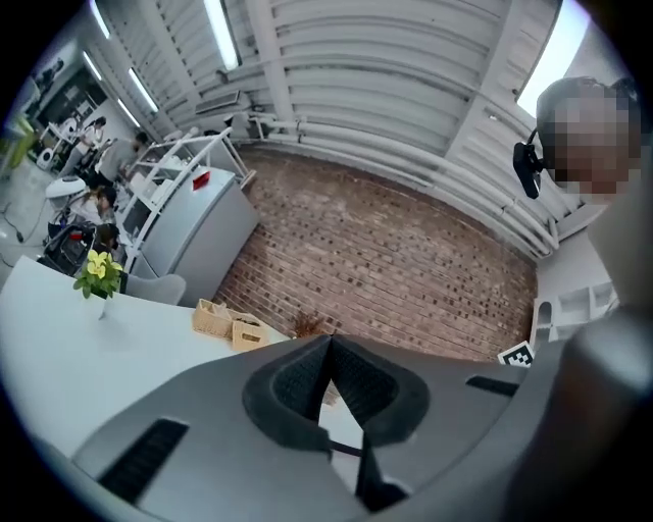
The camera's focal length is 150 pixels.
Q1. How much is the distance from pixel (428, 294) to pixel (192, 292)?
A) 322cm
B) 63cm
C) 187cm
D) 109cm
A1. C)

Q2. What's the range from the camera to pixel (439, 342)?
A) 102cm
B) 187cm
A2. A)

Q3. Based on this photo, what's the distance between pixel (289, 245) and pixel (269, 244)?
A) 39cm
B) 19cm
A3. B)

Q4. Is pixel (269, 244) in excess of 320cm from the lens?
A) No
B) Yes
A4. A)

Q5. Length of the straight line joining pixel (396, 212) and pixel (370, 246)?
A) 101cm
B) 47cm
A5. B)

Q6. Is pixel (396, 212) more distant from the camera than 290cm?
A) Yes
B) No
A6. B)

